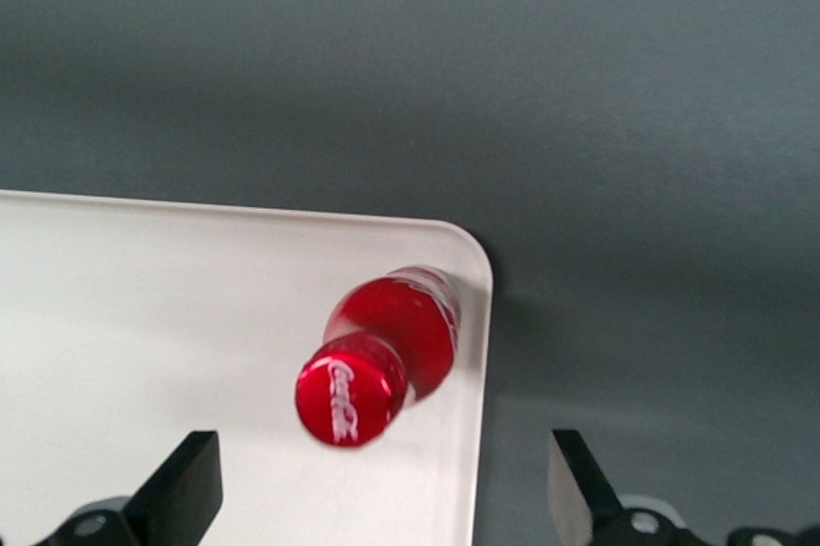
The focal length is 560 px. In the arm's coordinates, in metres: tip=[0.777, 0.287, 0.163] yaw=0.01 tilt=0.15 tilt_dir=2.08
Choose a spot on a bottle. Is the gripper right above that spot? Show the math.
Bottle: pixel (377, 365)
Where the gripper would land: (385, 424)
Gap right in the picture ≈ -0.002 m
Gap up in the picture ≈ 0.018 m
Picture right, in the arm's axes = (cos(yaw), sin(yaw)) = (cos(0.01), sin(0.01)) = (1.000, 0.010)
Picture up, in the arm's axes = (-sin(yaw), cos(yaw)) = (-0.010, 1.000)
Move = gap right · picture right + gap up · picture up = -0.002 · (1.000, 0.010) + 0.018 · (-0.010, 1.000) = (-0.002, 0.018) m
Target = tip + move = (0.777, 0.287) + (-0.002, 0.018) = (0.775, 0.305) m
Length of the move = √((-0.002)² + 0.018²) = 0.018 m
Lined up (within 0.02 m)? 0.018 < 0.02, so yes
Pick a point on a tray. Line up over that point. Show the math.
Tray: pixel (119, 336)
Where the gripper would land: (385, 424)
Gap right in the picture ≈ -0.182 m
Gap up in the picture ≈ 0.006 m
Picture right, in the arm's axes = (cos(yaw), sin(yaw)) = (cos(0.01), sin(0.01)) = (1.000, 0.010)
Picture up, in the arm's axes = (-sin(yaw), cos(yaw)) = (-0.010, 1.000)
Move = gap right · picture right + gap up · picture up = -0.182 · (1.000, 0.010) + 0.006 · (-0.010, 1.000) = (-0.182, 0.004) m
Target = tip + move = (0.777, 0.287) + (-0.182, 0.004) = (0.595, 0.291) m
Length of the move = √((-0.182)² + 0.004²) = 0.182 m
Already lined up (within 0.02 m)? 0.182 ≥ 0.02, so no
